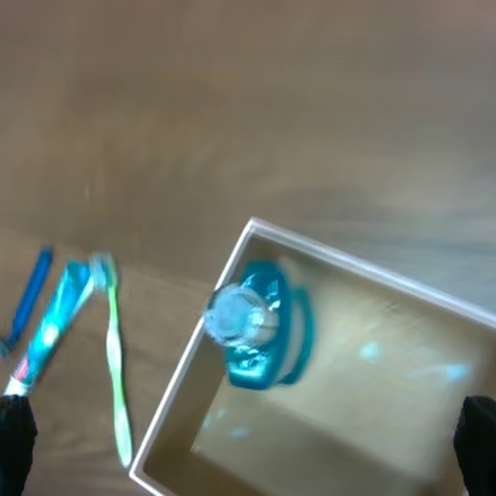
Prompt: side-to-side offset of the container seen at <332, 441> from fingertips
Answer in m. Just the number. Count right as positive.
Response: +0.073

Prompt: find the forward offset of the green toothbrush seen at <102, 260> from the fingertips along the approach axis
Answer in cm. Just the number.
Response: 34.3

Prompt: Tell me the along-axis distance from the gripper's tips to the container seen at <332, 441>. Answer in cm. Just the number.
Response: 19.6

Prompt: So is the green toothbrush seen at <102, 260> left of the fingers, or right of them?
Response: left

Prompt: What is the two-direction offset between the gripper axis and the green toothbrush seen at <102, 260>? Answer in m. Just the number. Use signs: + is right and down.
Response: [-0.138, +0.126]

